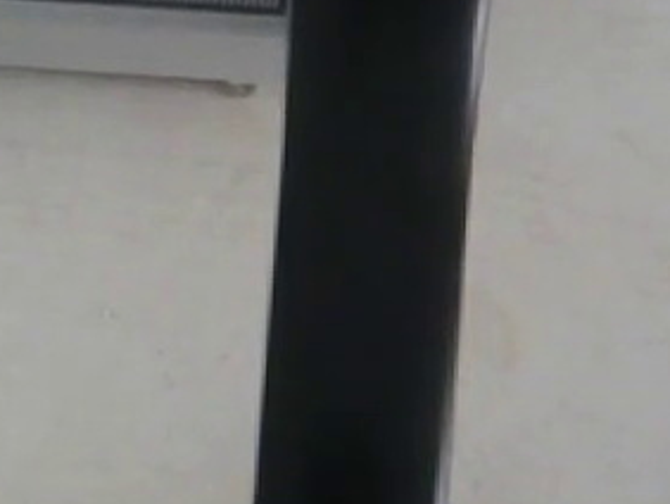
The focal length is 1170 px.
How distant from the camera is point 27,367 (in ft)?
0.634

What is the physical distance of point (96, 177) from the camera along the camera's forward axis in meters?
0.195

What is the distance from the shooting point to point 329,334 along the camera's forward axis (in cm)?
10.0

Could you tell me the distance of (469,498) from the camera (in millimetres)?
188

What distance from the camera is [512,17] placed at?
0.193 metres

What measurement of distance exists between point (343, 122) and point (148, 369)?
10.2 centimetres

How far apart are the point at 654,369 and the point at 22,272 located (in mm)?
104

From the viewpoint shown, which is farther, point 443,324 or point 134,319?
point 134,319

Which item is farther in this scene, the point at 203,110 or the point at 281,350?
the point at 203,110

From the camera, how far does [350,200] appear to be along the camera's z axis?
0.326 feet

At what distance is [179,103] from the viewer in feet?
0.639

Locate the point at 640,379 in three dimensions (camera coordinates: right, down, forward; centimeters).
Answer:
(4.9, 2.0, 18.8)

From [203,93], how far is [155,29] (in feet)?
0.118

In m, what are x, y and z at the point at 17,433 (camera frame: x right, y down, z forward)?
(-0.052, 0.030, 0.193)

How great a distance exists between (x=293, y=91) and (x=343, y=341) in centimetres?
2.2

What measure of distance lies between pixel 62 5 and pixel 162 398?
0.066 m

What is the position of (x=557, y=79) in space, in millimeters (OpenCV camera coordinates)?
(36, -28, 192)

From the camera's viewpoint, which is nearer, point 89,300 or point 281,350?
point 281,350

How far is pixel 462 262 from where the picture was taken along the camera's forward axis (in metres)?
0.103

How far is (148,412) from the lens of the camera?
7.54 inches
